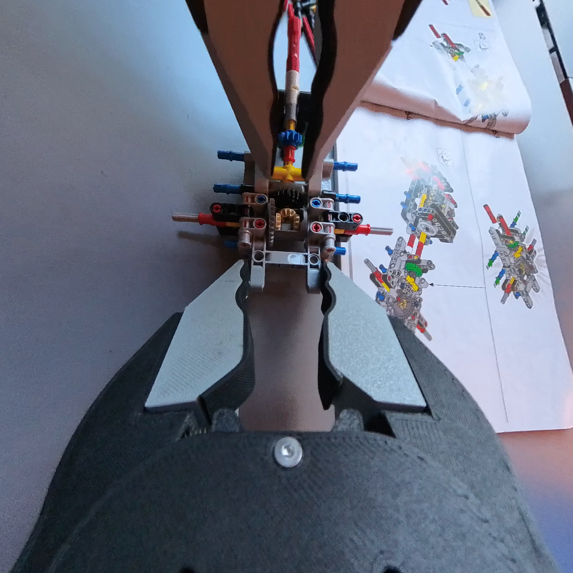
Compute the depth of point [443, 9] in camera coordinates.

About 24.5 centimetres from the camera.

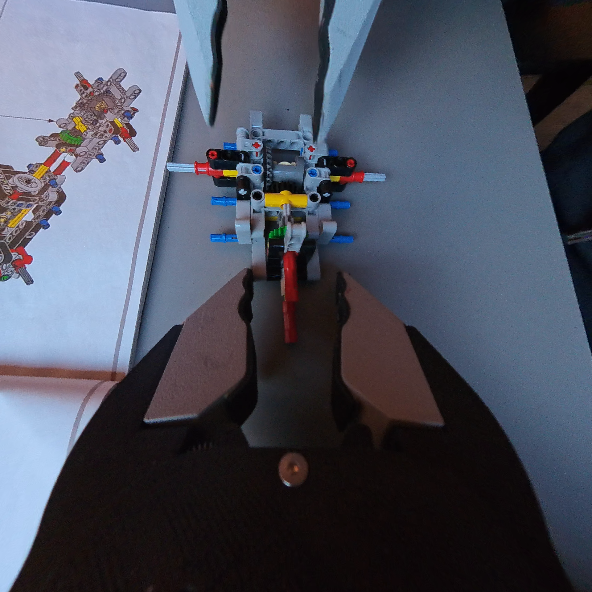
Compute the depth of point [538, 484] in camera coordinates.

About 14.5 centimetres from the camera.

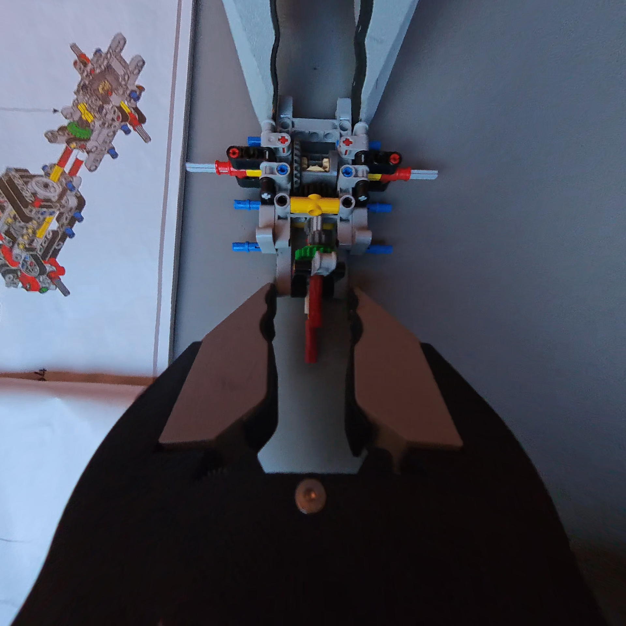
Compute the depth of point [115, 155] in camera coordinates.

About 15.1 centimetres from the camera.

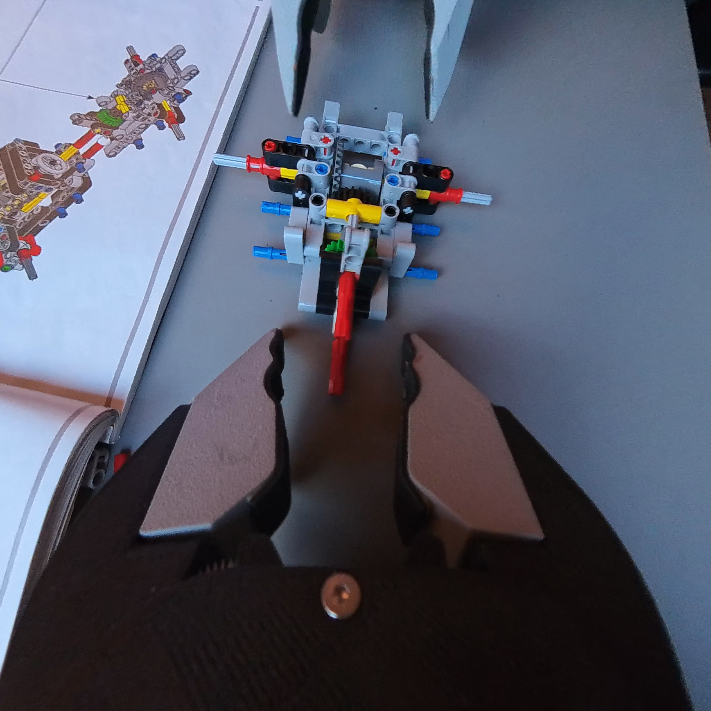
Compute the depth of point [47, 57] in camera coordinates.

About 18.0 centimetres from the camera.

